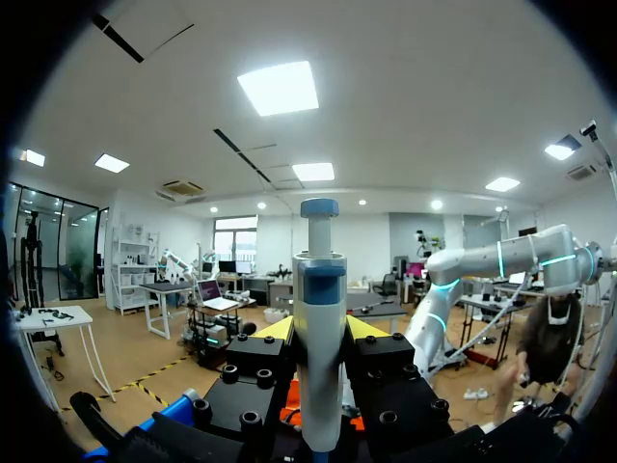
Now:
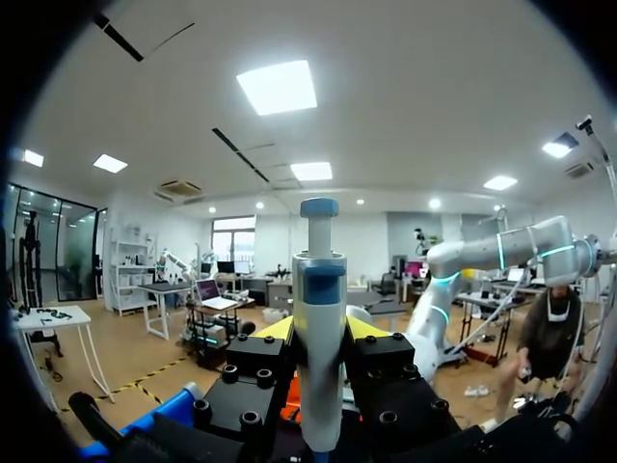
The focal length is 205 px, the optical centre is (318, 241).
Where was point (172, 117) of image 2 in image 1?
[173, 117]
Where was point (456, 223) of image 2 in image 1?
[458, 223]
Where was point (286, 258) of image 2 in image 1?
[288, 258]
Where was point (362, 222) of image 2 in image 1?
[364, 222]
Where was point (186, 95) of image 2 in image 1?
[187, 96]
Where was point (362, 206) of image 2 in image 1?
[363, 207]
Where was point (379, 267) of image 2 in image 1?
[380, 268]
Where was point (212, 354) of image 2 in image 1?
[213, 354]
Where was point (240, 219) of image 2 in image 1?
[242, 219]
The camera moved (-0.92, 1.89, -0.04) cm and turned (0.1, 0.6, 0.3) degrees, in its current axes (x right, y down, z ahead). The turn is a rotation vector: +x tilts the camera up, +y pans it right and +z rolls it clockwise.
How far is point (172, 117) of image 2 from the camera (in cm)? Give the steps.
In image 1: (173, 117)
Lens distortion: too large to triangulate
Depth ~ 140.5 cm
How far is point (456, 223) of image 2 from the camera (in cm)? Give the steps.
In image 1: (458, 223)
Lens distortion: too large to triangulate
Depth ~ 516.9 cm
